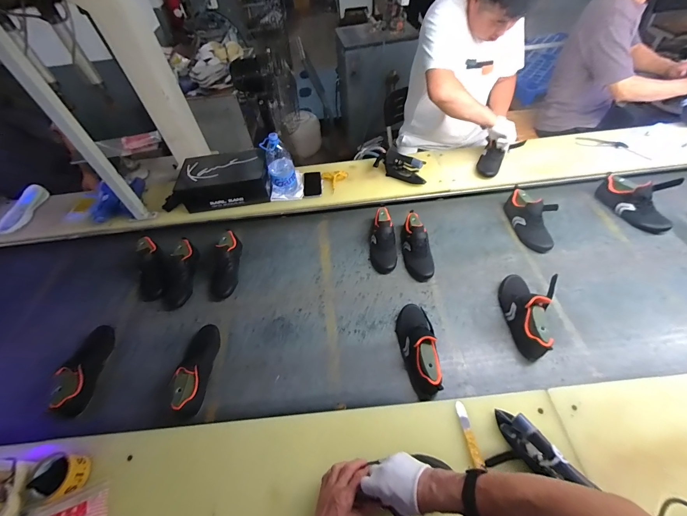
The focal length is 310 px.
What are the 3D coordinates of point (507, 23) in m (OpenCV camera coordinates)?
(0.550, -0.788, 1.031)

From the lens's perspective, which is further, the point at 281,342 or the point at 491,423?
the point at 281,342

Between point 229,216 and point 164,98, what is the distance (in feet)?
1.65

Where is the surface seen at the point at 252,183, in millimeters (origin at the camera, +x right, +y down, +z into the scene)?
(-360, -295, 1211)

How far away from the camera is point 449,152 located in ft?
4.60

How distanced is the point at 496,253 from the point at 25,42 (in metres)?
1.76

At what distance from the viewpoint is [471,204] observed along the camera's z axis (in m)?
1.21

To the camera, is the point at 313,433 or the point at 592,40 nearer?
the point at 313,433

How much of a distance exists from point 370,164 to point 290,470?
111.3cm

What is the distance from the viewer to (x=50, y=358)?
1.11 meters

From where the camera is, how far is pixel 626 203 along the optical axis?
111.0 cm

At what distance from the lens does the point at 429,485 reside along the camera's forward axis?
506 millimetres

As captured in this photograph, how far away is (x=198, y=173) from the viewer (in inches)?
48.54

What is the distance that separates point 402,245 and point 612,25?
118.5 cm

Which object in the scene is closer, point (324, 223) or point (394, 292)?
point (394, 292)

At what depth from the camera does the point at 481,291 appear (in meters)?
1.00

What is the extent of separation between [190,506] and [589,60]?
6.661 ft

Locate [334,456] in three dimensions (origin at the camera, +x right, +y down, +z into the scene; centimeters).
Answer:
(-2.1, 45.7, 70.5)

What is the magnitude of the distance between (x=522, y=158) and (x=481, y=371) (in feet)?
3.13

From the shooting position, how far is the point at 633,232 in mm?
1074

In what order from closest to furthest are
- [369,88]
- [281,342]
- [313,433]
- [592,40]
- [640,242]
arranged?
[313,433] < [281,342] < [640,242] < [592,40] < [369,88]

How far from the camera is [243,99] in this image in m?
1.97

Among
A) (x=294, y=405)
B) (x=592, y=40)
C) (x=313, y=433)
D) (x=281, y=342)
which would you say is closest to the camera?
(x=313, y=433)
